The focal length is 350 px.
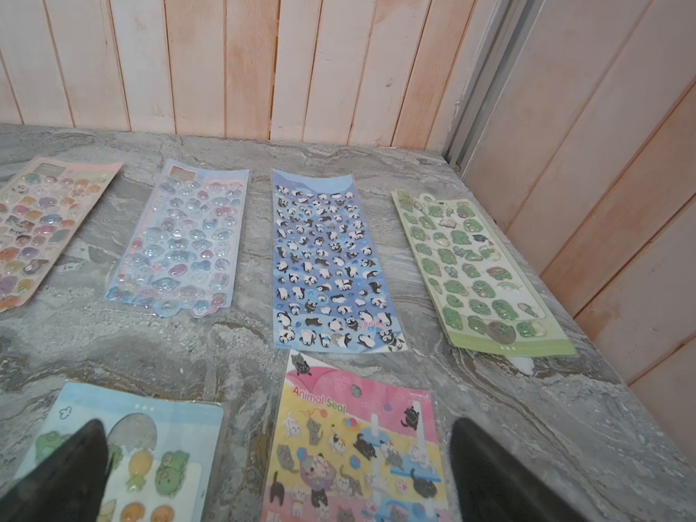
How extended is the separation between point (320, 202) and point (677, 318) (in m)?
0.302

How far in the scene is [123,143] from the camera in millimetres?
390

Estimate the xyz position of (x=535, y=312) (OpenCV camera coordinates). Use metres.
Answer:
(0.148, 0.038, 0.319)

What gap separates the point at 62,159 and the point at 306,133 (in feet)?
1.040

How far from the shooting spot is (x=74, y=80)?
0.388 metres

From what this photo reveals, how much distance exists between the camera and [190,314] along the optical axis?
243 millimetres

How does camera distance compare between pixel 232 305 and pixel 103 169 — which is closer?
pixel 232 305

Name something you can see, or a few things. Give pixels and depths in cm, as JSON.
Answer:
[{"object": "pale blue frog sheet", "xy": [139, 478], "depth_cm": 16.9}, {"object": "pink cat sheet", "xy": [358, 473], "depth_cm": 20.2}]

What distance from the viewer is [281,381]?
226mm

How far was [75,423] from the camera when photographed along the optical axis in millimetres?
176

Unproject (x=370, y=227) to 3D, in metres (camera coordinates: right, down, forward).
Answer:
(0.020, -0.033, 0.370)

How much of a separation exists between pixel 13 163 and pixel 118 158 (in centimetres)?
11.2

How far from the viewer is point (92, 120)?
0.421m

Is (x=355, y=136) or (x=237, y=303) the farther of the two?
(x=355, y=136)

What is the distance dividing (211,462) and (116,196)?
269 millimetres

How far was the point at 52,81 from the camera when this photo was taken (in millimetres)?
382

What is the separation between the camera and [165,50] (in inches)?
15.55

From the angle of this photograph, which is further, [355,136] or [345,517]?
[355,136]
